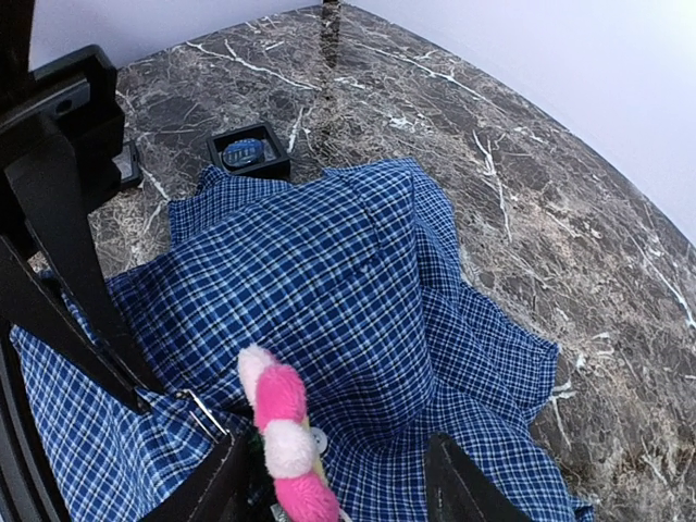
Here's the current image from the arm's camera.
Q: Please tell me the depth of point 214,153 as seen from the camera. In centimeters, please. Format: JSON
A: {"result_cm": 33.9}
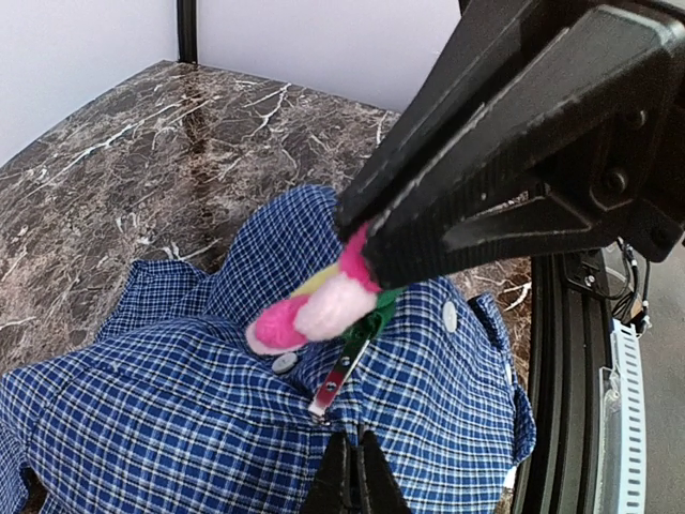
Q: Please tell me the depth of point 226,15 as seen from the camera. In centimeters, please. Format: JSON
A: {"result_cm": 59.0}
